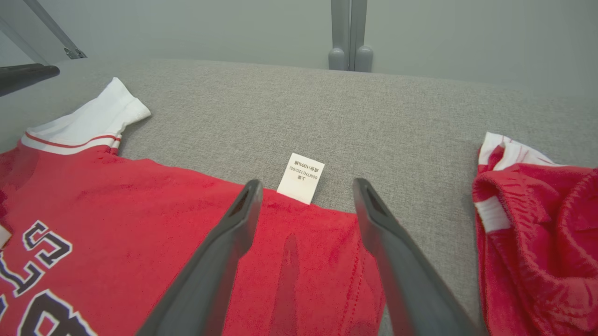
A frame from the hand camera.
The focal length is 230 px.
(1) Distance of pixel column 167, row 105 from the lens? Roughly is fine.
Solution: 26 centimetres
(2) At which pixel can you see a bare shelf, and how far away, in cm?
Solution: no bare shelf visible
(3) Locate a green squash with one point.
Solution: not in this picture
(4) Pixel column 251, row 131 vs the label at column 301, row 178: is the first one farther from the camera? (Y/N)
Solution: Y
